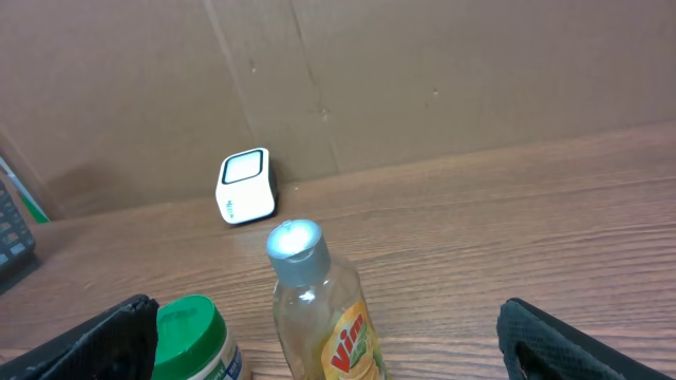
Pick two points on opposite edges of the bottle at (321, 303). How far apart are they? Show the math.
True size: about 5.2 cm
Endpoints: (275, 318), (361, 292)
Apparent size = sqrt((361 - 275)^2 + (318 - 292)^2) = 90 px
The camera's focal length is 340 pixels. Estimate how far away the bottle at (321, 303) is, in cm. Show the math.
Depth = focal length * true size / apparent size = 340 * 5.2 / 90 = 19.6 cm
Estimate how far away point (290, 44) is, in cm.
56.1
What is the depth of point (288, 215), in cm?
55.5
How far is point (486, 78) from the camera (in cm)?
52.4
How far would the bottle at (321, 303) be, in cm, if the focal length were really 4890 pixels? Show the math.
Depth = focal length * true size / apparent size = 4890 * 5.2 / 90 = 282.5 cm
